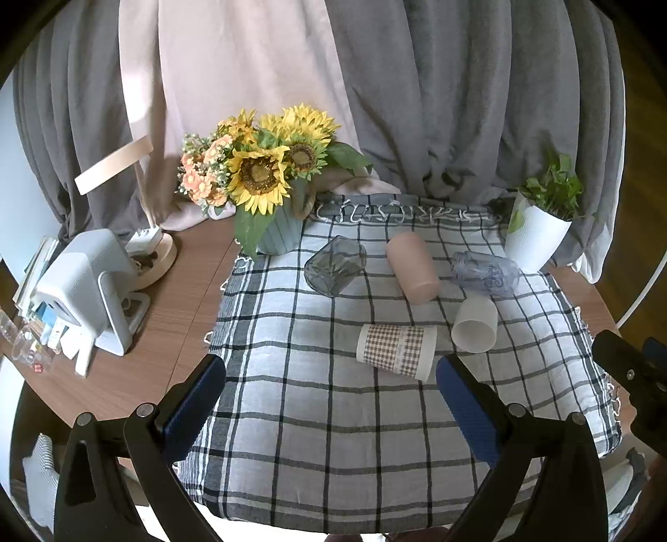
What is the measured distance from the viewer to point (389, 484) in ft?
0.72

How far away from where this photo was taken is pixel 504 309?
15.00 inches

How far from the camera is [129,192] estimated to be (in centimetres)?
57.2

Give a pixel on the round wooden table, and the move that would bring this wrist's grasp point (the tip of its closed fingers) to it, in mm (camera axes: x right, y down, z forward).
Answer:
(138, 367), offset (-323, 106, 194)

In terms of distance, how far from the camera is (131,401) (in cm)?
28.1

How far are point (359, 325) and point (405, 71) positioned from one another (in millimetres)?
456

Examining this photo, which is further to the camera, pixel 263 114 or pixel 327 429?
pixel 263 114

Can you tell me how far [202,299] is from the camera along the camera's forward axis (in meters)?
0.43

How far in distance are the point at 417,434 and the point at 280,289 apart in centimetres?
31.0

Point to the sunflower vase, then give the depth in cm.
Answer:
[277, 234], 45.5 cm

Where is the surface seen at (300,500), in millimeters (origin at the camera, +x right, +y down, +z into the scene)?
(-33, 242, 208)

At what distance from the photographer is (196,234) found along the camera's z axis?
0.58 m

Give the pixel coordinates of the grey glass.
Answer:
[334,271]

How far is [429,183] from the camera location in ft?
1.77

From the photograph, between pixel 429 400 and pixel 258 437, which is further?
pixel 429 400

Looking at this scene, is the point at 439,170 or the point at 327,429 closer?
the point at 327,429

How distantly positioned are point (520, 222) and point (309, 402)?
1.554 ft

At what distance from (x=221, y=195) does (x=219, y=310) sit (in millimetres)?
195

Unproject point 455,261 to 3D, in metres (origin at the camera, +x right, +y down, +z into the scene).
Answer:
(0.219, -0.039, 0.410)

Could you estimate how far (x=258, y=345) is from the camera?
35.6cm

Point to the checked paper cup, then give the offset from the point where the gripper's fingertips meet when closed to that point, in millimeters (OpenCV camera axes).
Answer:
(396,351), offset (78, 45, 155)
